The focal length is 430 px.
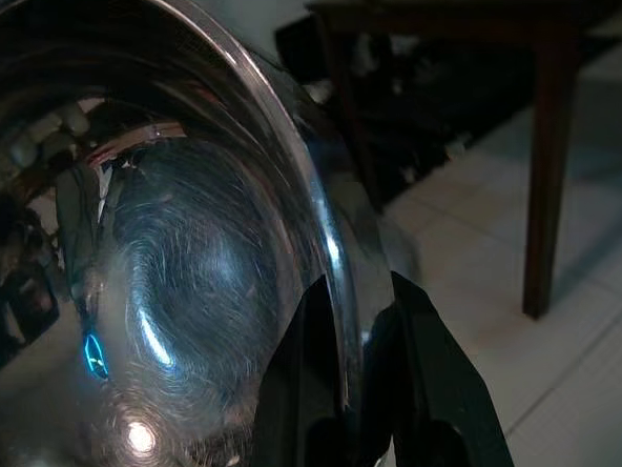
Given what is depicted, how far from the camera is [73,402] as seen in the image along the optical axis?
0.147 meters

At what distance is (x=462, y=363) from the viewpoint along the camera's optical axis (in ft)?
0.234

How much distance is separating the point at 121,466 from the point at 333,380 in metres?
0.107

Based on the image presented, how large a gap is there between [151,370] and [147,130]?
2.99 inches

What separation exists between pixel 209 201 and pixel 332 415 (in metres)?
0.076

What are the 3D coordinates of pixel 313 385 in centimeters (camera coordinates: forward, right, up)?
(6.7, 0.0, -2.4)

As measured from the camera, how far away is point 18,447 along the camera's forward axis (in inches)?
5.72

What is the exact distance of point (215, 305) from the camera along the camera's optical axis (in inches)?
4.96

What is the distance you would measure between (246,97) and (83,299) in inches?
4.44

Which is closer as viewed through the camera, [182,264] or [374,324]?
[374,324]

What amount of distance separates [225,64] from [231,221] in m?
0.056

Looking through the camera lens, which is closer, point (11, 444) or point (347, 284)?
point (347, 284)

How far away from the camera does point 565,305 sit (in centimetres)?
89.6

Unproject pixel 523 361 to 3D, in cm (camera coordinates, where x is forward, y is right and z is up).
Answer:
(83.6, 41.5, -24.9)

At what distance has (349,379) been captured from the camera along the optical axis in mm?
68

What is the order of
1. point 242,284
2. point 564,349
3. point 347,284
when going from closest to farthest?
point 347,284 → point 242,284 → point 564,349

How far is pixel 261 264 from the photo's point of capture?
116 mm

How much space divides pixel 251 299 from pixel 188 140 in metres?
0.049

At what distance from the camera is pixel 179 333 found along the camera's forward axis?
133 millimetres

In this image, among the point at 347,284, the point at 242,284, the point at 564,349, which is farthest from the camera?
the point at 564,349

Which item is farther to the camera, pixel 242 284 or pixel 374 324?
pixel 242 284

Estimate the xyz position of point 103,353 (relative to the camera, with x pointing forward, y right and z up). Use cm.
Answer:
(14.8, -7.2, -4.2)

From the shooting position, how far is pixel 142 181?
0.136m
